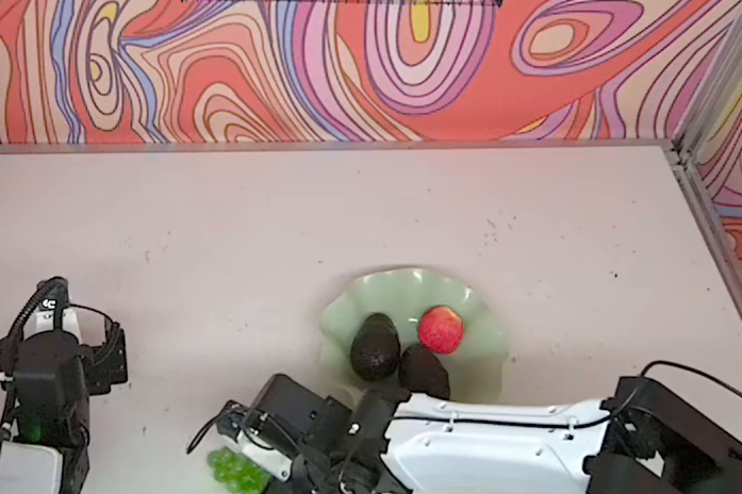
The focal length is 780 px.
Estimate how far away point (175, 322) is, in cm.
104.6
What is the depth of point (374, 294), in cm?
100.5
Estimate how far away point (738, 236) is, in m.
1.175
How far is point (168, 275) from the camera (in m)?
1.106
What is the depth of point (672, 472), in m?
0.528
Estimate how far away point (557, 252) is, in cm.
111.4
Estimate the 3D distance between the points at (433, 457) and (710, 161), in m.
0.916
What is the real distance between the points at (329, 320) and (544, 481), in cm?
47.1
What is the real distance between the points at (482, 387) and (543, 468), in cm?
42.7
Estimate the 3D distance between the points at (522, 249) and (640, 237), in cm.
18.1
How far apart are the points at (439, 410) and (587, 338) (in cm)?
49.7
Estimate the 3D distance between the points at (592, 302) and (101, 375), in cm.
65.1
